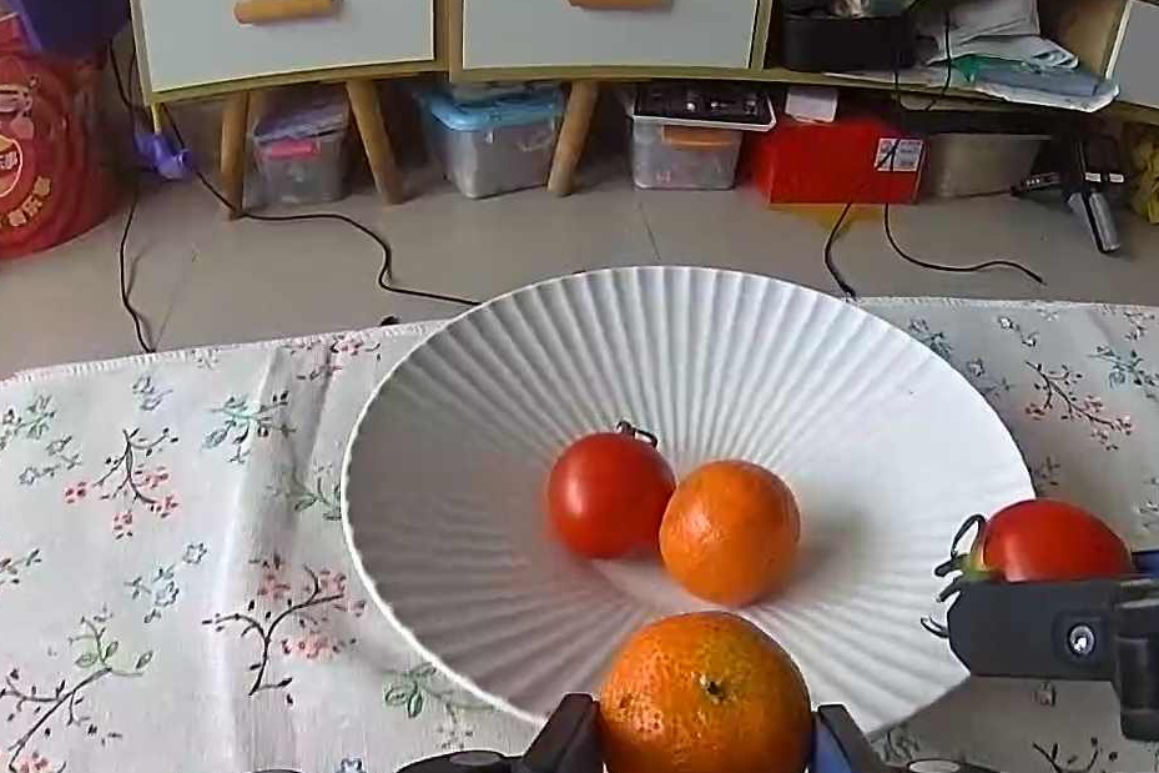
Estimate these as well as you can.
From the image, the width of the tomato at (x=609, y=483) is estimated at 38 millimetres.
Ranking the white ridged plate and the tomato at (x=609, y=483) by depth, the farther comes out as the white ridged plate.
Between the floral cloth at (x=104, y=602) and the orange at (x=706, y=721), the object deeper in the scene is the floral cloth.
